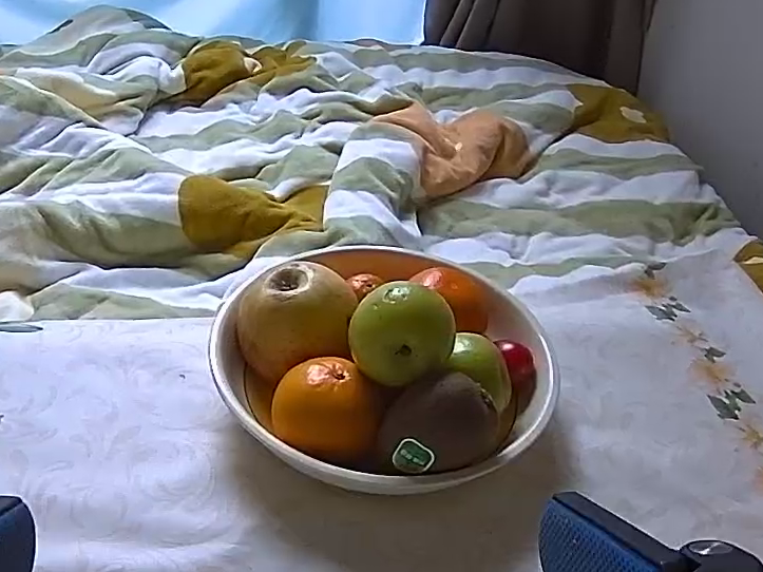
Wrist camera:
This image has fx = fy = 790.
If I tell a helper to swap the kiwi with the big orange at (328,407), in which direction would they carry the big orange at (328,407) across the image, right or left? Right
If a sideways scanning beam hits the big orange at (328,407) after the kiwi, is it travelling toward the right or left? Left
